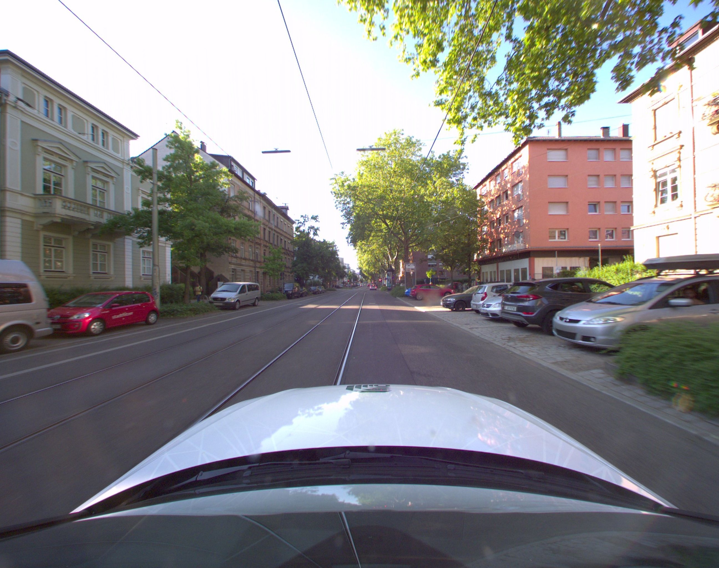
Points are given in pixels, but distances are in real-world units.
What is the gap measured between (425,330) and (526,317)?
2979mm

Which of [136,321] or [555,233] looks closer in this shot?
[136,321]

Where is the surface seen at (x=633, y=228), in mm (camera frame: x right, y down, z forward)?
(17312, -3445, 17344)

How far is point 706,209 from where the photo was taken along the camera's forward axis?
13342 mm

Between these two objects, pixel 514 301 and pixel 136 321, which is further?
pixel 136 321

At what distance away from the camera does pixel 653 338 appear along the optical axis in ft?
11.9

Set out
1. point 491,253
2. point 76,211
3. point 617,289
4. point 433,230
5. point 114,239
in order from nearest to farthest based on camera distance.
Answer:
point 617,289, point 76,211, point 114,239, point 433,230, point 491,253

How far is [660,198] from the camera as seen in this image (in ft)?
55.6

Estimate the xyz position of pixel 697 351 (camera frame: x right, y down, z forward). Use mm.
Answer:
(4006, 821, 3241)

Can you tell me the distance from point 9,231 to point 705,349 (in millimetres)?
21672

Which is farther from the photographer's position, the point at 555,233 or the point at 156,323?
the point at 555,233

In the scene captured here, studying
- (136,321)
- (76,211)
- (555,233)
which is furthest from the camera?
(555,233)

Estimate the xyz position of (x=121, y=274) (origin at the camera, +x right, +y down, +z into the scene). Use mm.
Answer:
(-15575, -512, 17254)

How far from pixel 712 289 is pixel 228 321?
14.6 m

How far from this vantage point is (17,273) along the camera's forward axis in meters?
7.19

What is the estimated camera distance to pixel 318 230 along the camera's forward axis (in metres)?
47.8

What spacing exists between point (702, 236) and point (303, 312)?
21.0m

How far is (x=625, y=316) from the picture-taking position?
531 cm

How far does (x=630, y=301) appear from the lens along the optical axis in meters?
5.66

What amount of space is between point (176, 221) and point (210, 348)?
36.6 feet

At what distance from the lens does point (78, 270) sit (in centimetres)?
1467

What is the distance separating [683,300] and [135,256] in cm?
2612

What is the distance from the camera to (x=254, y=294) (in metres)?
21.4
